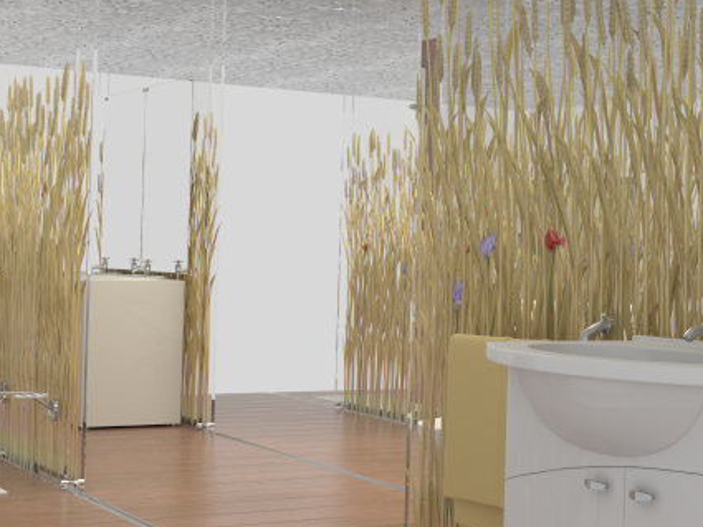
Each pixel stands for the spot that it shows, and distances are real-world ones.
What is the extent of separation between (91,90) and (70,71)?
118 millimetres

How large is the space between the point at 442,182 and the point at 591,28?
63 centimetres

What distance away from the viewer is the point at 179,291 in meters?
8.06

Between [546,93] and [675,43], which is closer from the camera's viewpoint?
[675,43]

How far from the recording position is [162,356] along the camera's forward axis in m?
8.02

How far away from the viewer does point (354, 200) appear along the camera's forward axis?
29.7ft

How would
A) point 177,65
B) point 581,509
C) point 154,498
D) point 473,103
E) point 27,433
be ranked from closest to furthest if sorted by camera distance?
1. point 581,509
2. point 473,103
3. point 154,498
4. point 27,433
5. point 177,65

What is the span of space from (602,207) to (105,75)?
6867mm

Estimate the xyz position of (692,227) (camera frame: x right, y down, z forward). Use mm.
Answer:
(627, -67, 2673)

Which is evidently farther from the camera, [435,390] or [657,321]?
[435,390]

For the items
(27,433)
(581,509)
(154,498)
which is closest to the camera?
(581,509)

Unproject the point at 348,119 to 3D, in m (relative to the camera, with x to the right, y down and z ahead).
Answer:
(-0.02, -0.90, 9.14)

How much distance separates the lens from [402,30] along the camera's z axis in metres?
8.57

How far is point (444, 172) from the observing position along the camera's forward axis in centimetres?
343

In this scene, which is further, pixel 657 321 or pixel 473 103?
pixel 473 103

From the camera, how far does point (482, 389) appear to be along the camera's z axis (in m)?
3.06

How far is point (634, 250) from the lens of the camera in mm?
2818

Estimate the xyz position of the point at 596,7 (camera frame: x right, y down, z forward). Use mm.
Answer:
(495, -518, 2937)

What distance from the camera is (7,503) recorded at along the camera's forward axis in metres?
5.59

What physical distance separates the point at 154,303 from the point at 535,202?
511cm

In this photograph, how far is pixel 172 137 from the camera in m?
8.27

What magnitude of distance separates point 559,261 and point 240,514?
107 inches

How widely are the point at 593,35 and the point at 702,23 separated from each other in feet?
1.07
